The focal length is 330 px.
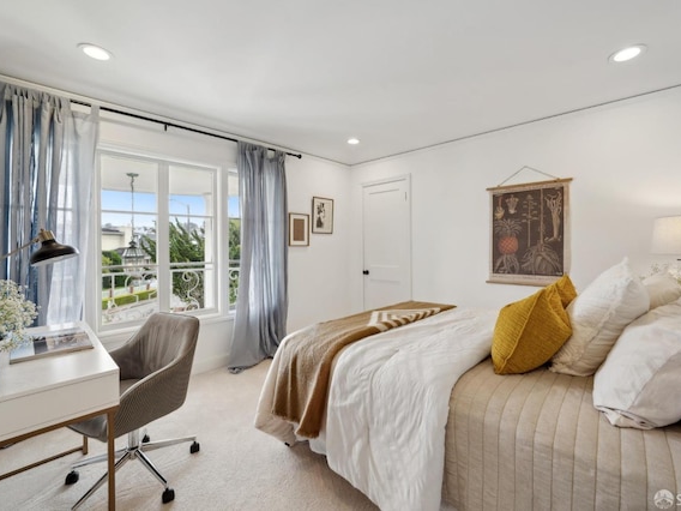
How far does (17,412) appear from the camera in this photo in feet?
4.09

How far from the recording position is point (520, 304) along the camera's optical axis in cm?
161

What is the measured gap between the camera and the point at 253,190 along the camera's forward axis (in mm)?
3651

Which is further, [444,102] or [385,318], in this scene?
[444,102]

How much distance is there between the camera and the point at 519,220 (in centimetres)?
327

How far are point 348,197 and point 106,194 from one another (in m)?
2.94

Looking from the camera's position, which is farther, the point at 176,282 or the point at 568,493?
the point at 176,282

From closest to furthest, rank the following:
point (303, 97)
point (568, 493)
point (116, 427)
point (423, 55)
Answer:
point (568, 493) < point (116, 427) < point (423, 55) < point (303, 97)

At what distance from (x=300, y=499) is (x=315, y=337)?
81 cm

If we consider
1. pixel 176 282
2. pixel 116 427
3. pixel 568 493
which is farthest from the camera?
pixel 176 282

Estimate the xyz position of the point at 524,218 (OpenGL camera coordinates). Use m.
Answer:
(1.88, 0.37, -3.24)

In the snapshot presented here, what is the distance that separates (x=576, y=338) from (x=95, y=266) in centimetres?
346

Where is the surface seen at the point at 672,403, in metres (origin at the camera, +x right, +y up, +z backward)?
(1.05, -0.47, -0.99)

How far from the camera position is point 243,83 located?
2.54 metres

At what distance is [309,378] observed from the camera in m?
1.78

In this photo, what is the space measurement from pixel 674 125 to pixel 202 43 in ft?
11.7

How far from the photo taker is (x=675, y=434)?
99 cm

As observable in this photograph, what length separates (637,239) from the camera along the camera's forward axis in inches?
105

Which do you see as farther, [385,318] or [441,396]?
[385,318]

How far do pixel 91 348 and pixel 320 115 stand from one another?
2558 millimetres

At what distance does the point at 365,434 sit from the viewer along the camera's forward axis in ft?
5.02

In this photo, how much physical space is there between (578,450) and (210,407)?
252 cm

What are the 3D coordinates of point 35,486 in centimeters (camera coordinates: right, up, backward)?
(-162, -123, -179)
